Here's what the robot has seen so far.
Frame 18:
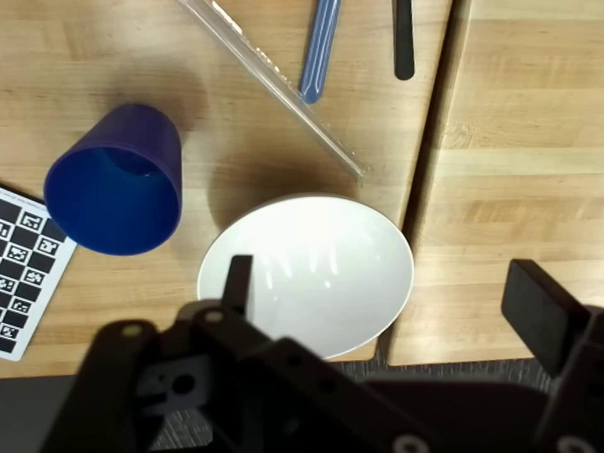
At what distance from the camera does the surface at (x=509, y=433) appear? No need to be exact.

About 8 centimetres

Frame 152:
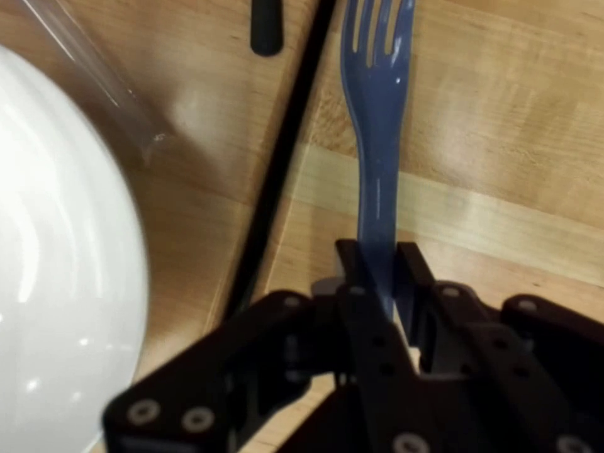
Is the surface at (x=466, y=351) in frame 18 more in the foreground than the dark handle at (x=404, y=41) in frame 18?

Nope

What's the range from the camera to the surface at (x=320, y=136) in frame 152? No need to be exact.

About 22 centimetres

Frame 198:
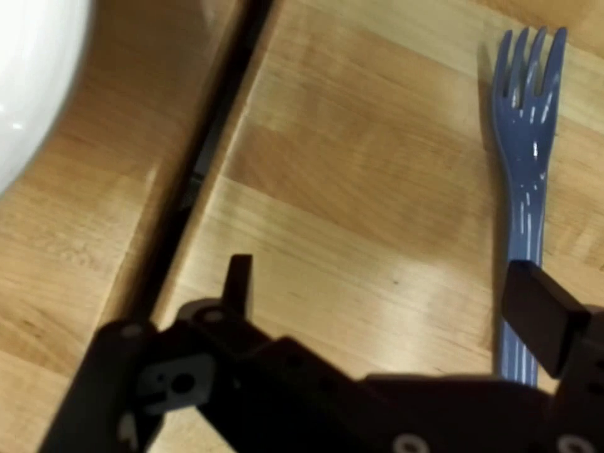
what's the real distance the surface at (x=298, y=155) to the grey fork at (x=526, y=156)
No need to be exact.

About 10 centimetres

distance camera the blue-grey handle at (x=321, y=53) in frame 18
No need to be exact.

About 33 centimetres

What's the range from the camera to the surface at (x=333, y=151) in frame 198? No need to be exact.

About 20 centimetres

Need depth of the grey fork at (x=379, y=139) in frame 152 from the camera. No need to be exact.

About 17 centimetres

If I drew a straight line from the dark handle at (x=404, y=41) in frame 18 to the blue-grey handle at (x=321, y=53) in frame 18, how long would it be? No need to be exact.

About 6 centimetres

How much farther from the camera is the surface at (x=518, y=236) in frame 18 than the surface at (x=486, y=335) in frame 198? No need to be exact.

25 centimetres

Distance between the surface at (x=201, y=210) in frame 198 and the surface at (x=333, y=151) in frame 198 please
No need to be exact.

About 6 centimetres

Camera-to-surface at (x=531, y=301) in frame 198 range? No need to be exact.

About 14 centimetres

